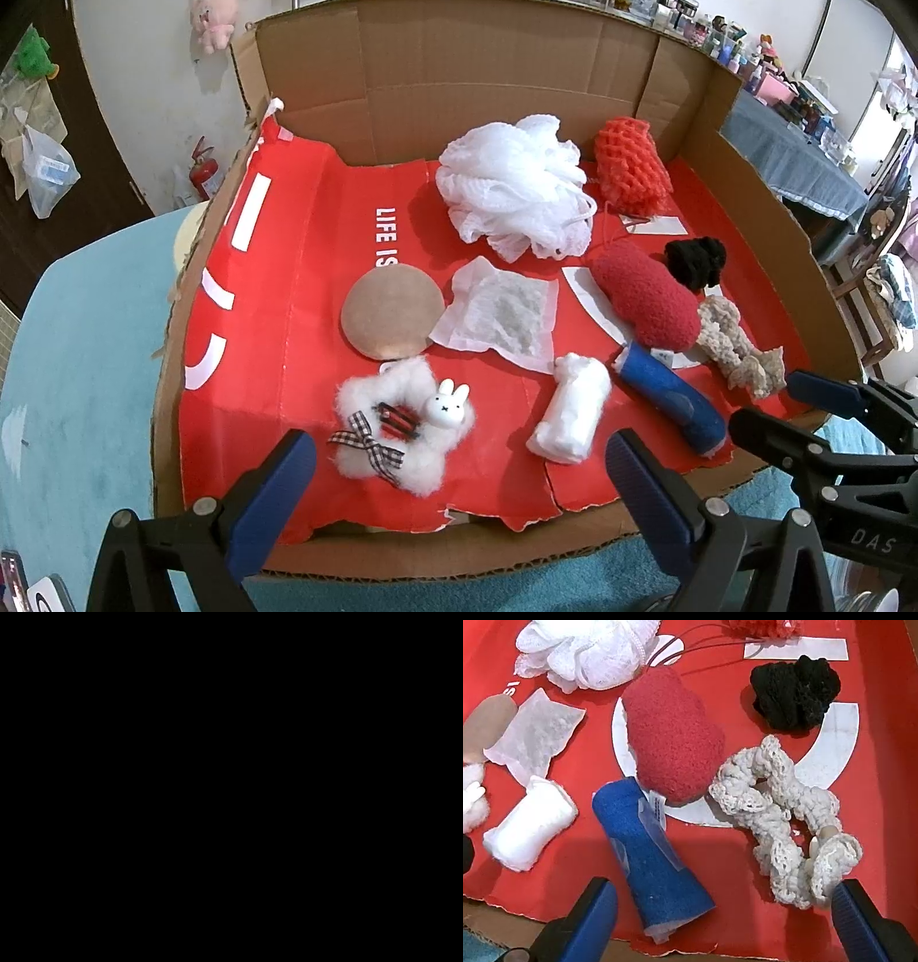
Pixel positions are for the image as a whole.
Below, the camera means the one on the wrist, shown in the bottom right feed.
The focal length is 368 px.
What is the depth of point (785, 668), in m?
0.169
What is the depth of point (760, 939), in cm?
14.1
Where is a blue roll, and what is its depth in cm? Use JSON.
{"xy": [655, 857], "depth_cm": 14.8}
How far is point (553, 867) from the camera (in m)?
0.166
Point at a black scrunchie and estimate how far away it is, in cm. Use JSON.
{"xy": [795, 695], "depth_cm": 16.5}
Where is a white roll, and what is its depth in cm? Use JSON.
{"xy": [530, 824], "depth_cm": 15.8}
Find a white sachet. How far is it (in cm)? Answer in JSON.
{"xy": [539, 737], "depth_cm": 18.9}
